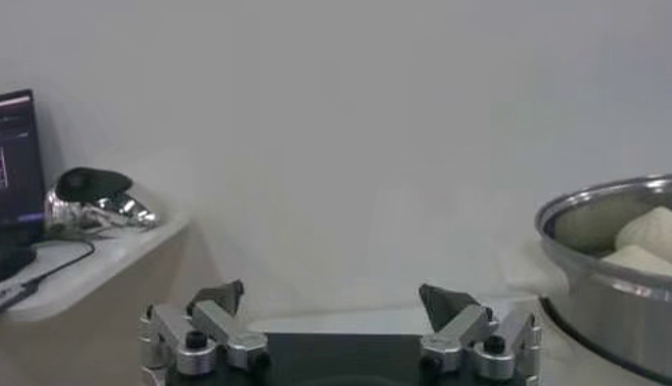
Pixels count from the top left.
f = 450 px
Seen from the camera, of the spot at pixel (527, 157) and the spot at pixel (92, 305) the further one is the spot at pixel (92, 305).
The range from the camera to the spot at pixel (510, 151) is 70.2 cm.
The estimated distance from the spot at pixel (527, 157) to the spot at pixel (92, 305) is 81.8 cm.
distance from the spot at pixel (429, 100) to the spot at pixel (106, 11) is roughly 56.0 cm
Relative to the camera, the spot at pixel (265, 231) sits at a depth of 77.4 cm.
